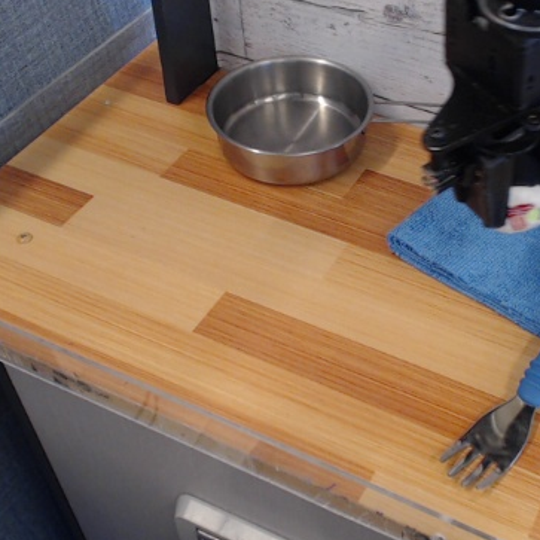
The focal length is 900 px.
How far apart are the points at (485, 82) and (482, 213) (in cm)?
5.9
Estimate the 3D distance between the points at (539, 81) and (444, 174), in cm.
5.2
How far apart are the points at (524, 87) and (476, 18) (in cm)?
3.2
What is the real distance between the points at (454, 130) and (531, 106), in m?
0.033
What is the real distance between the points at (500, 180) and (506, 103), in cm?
3.4
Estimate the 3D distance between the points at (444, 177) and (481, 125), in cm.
2.6
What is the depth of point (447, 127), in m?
0.356
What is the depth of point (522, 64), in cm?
34.0
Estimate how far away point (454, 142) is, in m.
0.352
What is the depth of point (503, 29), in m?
0.327
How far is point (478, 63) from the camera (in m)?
0.362
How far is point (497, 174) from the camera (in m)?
0.373
